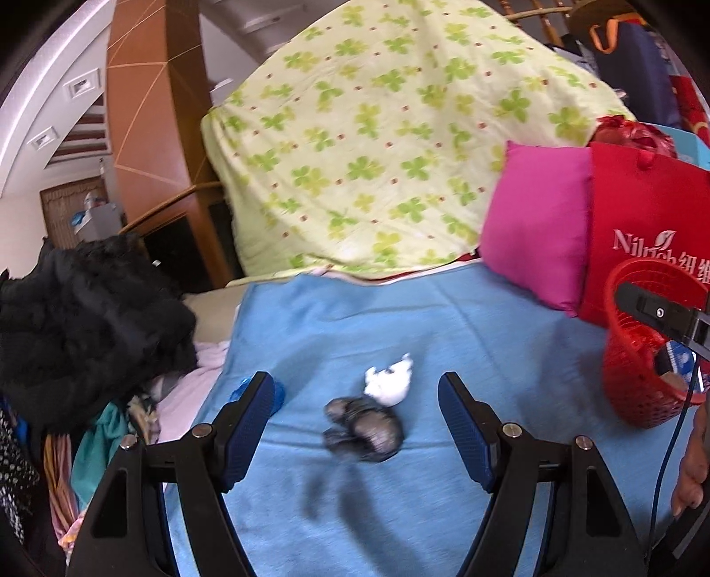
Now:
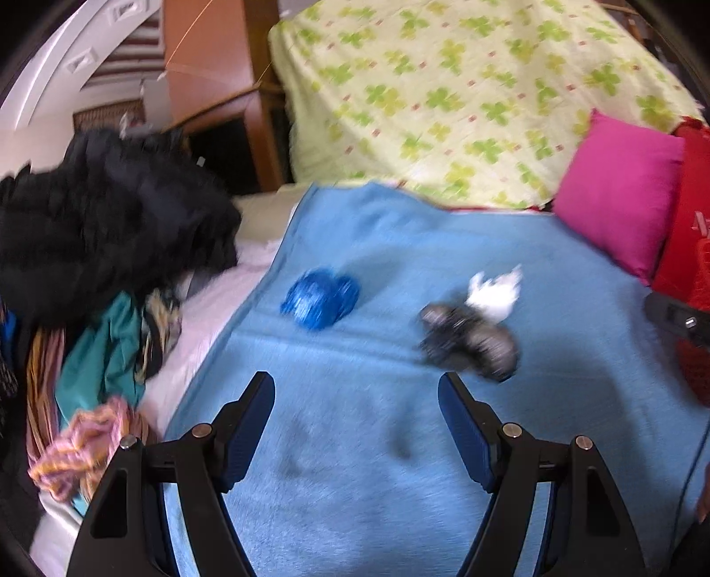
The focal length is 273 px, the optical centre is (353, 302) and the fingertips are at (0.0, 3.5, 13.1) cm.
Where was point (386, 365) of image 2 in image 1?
[303, 452]
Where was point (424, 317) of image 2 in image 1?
[327, 412]
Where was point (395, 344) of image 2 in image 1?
[310, 434]
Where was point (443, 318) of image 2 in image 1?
[340, 413]
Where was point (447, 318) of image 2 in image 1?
[343, 412]
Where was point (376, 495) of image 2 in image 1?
[295, 543]
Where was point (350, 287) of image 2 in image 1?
[278, 388]
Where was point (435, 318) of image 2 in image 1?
[333, 414]
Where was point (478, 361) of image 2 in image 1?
[364, 446]
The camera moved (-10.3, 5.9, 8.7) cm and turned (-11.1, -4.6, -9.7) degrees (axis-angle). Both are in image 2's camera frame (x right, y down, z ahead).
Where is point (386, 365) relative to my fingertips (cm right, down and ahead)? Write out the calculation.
Match in image 1: (303, 452)
Lens distortion: too large to triangulate
Estimated depth: about 27.8 cm
Right of the camera: about 3.4 cm
Down from the camera: about 6.6 cm
Offset = (right, down, depth) - fingertips = (3.4, 6.6, 27.8) - (0.0, 3.5, 13.1) = (3.4, 3.1, 14.7) cm
If I closed now, would that point be between the fingertips? no
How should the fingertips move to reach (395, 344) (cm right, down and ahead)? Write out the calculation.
Match in image 1: (310, 434)
Lens distortion: too large to triangulate
Estimated depth: about 30.1 cm
Right of the camera = (x - centre x) * depth / focal length = (395 - 353) * 30.1 / 273 = 4.6 cm
Down from the camera = (y - centre y) * depth / focal length = (344 - 302) * 30.1 / 273 = 4.6 cm
Offset = (right, down, depth) - fingertips = (4.6, 4.6, 30.1) - (0.0, 3.5, 13.1) = (4.6, 1.1, 17.0) cm
If I closed now, would that point be between the fingertips? no
